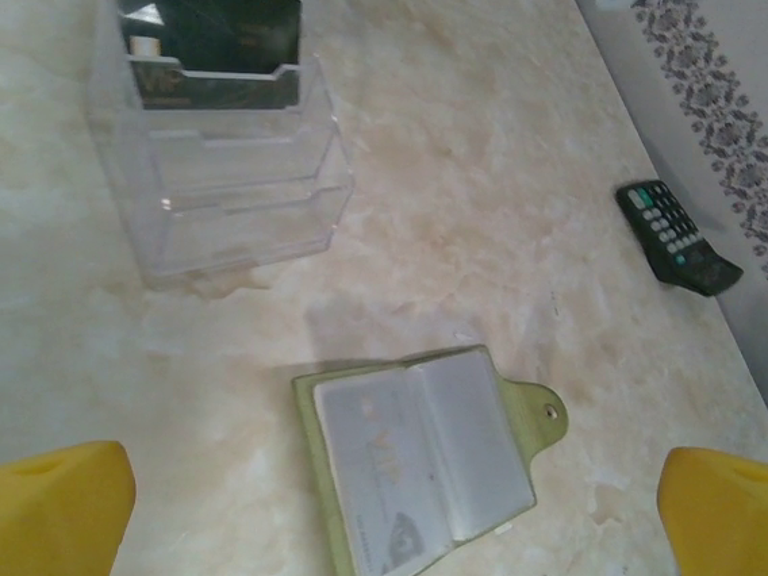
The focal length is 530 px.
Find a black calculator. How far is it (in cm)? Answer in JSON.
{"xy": [684, 260], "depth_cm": 54.7}
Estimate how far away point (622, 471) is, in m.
0.40
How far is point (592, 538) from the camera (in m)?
0.35
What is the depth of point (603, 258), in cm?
50.5
